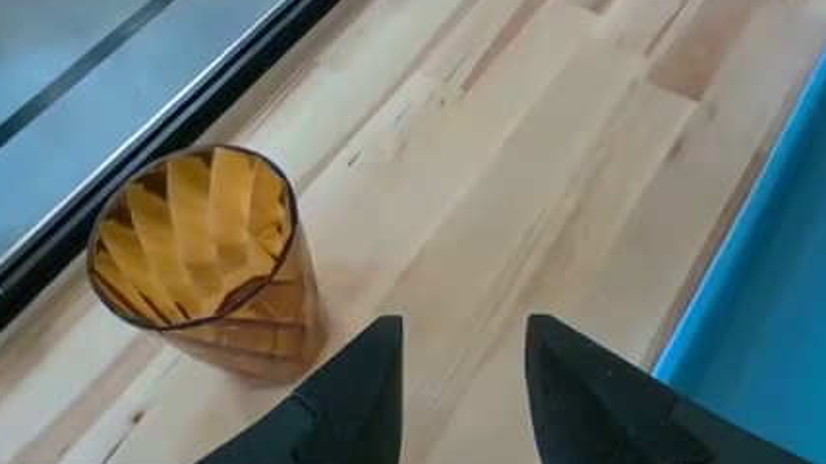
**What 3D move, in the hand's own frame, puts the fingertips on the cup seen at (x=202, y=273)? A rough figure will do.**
12 centimetres to the left, 8 centimetres down, 21 centimetres forward

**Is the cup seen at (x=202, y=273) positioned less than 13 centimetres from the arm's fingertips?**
no

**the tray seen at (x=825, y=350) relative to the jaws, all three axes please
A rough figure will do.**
20 centimetres to the right, 11 centimetres down, 18 centimetres forward

